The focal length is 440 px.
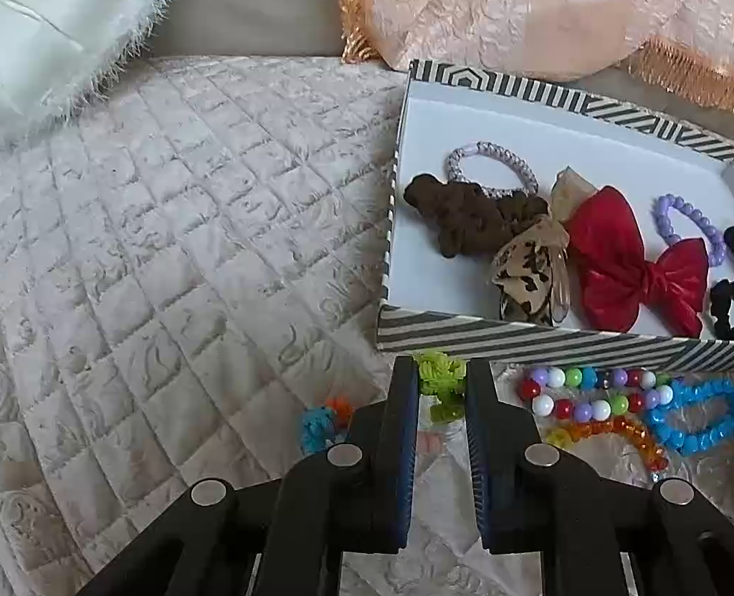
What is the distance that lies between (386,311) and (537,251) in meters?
0.075

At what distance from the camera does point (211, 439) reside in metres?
0.171

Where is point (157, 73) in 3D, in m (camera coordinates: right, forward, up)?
(-0.212, 0.353, 0.208)

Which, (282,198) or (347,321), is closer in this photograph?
(347,321)

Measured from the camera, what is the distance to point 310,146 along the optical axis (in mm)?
286

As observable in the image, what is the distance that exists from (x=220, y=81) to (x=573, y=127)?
1.019ft

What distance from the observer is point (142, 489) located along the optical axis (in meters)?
0.154

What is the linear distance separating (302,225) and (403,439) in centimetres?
17.6

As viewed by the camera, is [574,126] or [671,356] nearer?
[671,356]

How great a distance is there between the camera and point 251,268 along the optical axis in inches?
8.88

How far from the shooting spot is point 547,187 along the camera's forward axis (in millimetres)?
273

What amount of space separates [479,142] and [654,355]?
7.10 inches

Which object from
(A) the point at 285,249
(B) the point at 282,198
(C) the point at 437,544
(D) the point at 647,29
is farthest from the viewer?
(D) the point at 647,29

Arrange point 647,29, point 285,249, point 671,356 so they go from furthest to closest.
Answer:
point 647,29 > point 285,249 > point 671,356

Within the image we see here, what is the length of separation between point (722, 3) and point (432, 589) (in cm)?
54.4

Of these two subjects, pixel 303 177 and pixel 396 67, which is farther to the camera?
pixel 396 67

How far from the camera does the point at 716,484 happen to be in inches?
6.18

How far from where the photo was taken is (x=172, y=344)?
196mm

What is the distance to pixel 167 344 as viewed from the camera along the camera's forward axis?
0.644 ft

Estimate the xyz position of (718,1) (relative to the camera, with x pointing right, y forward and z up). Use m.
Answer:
(0.345, 0.263, 0.303)

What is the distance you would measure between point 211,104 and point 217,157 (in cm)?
7.6

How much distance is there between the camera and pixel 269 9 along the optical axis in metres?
0.378

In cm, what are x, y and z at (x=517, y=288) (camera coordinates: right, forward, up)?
(6.6, 18.5, 0.4)
